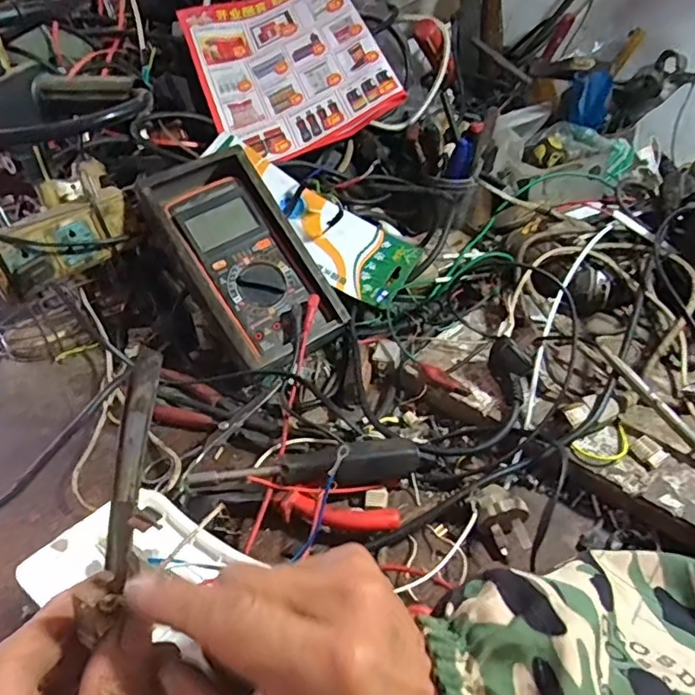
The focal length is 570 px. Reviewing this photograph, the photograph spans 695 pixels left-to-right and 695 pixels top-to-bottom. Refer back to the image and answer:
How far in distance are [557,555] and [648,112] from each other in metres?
0.77

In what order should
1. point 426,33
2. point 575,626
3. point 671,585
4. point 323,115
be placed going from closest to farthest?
point 575,626 < point 671,585 < point 323,115 < point 426,33

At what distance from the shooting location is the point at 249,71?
2.348ft

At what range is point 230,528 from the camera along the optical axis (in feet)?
1.30

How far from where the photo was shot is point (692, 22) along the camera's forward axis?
0.75 meters

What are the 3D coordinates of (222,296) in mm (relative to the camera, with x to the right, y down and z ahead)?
(-112, -46, 515)

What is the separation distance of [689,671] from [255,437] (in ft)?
1.04

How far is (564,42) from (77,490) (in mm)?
879

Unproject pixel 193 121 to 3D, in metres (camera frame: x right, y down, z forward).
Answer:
(-0.180, -0.265, 0.672)

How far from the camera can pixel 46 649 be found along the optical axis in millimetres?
208

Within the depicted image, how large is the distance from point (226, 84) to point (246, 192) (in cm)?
24.5

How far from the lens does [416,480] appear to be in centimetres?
43.2

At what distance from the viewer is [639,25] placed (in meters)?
0.83

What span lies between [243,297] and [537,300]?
0.884 feet

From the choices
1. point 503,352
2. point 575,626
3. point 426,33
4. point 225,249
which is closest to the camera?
point 575,626

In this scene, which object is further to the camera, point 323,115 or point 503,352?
point 323,115

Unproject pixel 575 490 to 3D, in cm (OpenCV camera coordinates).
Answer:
(16.6, 10.4, 41.6)

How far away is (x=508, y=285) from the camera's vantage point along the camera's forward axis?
565 mm

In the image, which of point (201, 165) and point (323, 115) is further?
point (323, 115)

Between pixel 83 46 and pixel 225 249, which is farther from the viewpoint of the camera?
pixel 83 46

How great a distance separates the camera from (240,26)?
2.458 feet

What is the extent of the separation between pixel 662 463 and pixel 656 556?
0.11m

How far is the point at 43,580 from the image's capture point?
27.5 cm
